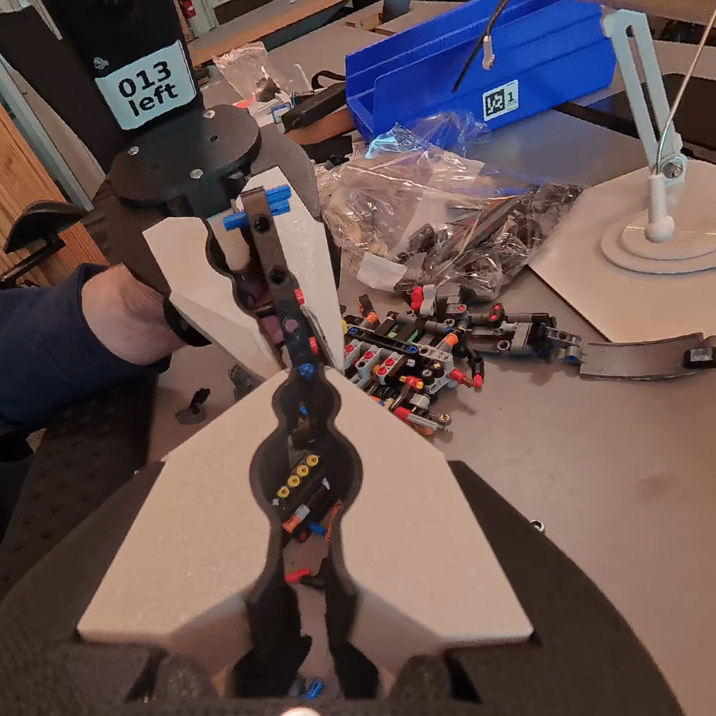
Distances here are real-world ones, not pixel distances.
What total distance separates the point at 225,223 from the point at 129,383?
0.271 m

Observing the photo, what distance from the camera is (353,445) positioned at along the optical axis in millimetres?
98

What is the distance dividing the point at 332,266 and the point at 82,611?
0.147 m

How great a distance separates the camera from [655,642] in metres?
0.182

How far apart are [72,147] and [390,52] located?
184.16 inches

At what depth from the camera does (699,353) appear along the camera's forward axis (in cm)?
25.9

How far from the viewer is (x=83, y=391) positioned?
0.369 meters

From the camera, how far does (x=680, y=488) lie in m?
0.229

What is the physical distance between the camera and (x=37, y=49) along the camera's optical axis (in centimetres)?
127.5

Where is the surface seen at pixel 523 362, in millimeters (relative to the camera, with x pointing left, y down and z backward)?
(-104, 7, -317)

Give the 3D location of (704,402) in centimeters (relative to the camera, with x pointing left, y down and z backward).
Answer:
(-17.7, 2.7, -26.3)

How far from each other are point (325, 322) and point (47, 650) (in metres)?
0.130

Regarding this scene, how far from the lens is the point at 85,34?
0.593 ft

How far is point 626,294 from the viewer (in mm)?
338

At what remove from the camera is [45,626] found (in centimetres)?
5.5

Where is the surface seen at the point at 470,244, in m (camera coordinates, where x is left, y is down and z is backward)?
(-0.083, -0.081, -0.385)

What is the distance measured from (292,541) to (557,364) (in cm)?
19.6

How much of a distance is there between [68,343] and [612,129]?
559mm
